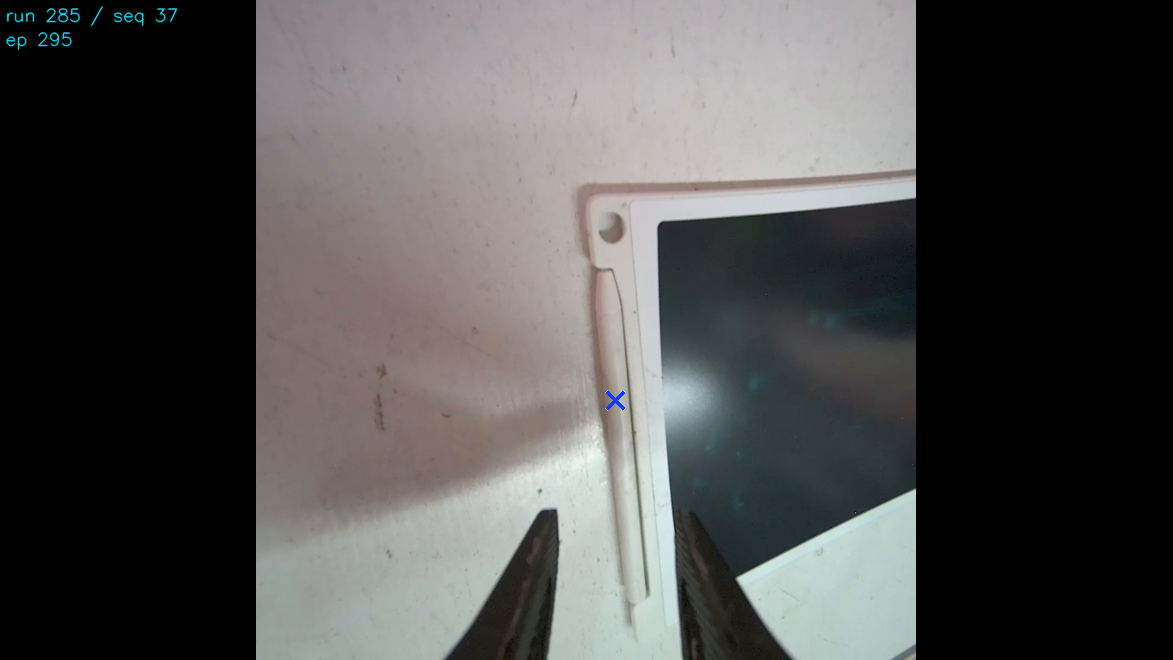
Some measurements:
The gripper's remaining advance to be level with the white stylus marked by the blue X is 3.8 cm.
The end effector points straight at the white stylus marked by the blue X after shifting 0.1 cm right and 1.1 cm up.
